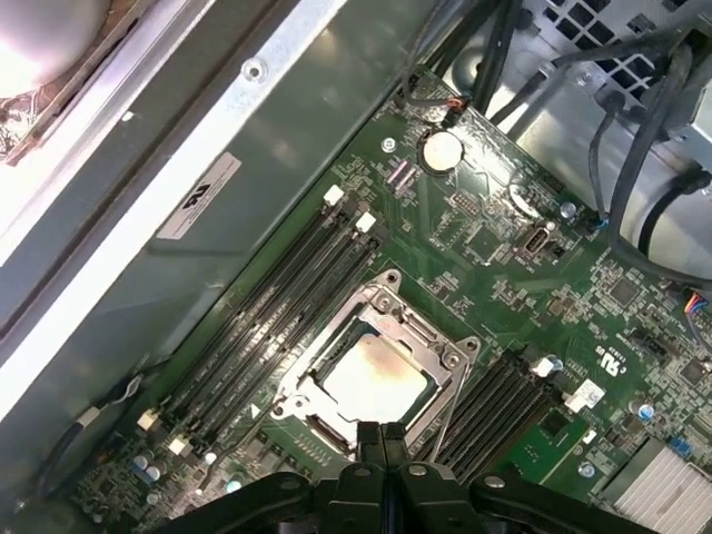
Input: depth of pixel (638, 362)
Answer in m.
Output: 0.24
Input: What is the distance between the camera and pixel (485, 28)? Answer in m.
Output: 0.24
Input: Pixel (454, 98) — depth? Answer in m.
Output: 0.21
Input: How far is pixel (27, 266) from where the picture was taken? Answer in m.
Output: 0.08
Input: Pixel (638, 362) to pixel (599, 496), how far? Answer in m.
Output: 0.08
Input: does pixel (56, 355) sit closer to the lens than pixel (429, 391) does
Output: Yes.
